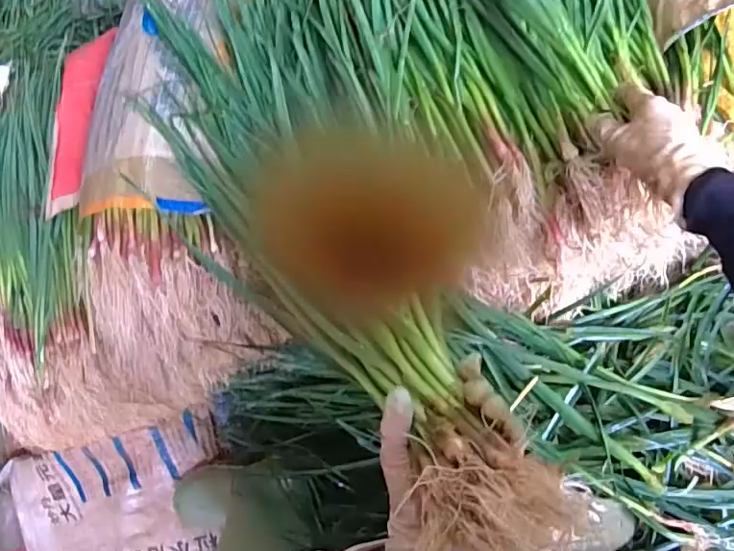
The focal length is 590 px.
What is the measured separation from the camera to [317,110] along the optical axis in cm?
68.5

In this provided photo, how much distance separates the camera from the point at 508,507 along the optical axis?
320 millimetres

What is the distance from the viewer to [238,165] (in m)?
0.683

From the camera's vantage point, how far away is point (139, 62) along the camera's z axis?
2.359ft

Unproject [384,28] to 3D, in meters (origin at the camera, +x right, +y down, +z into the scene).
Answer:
(0.011, -0.274, 0.622)

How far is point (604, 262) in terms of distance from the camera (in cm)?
60.3

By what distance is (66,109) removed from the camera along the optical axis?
828mm

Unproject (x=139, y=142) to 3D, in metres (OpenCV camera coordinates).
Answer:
(-0.287, -0.155, 0.678)

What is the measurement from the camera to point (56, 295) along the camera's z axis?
73.2cm

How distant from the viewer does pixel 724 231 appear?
1.201 feet

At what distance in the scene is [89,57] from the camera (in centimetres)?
90.3
